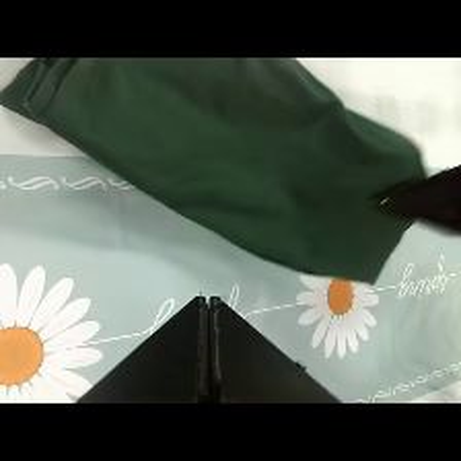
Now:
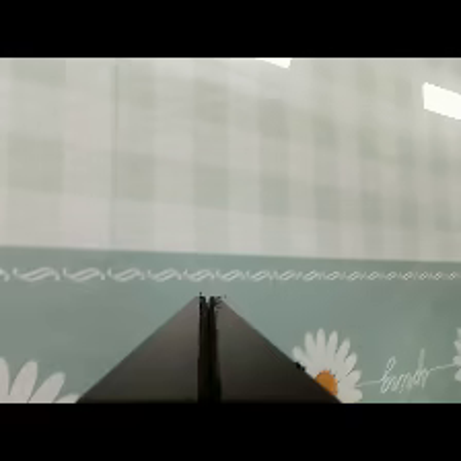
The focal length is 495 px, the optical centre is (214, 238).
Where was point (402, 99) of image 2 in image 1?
out of view
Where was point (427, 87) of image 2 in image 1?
out of view
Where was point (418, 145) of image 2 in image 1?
out of view
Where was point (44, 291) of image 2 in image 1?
[44, 200]
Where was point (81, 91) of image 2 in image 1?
out of view
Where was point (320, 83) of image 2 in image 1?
out of view
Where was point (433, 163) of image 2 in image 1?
out of view
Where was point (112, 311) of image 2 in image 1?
[116, 220]
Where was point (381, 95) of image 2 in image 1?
out of view
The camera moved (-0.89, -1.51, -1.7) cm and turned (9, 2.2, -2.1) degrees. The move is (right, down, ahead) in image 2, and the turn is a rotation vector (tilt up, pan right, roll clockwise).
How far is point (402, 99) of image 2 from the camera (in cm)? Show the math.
In image 1: out of view, so can't triangulate
Depth ≈ 65.2 cm
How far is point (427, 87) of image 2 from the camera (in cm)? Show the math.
In image 1: out of view, so can't triangulate
Depth ≈ 69.3 cm
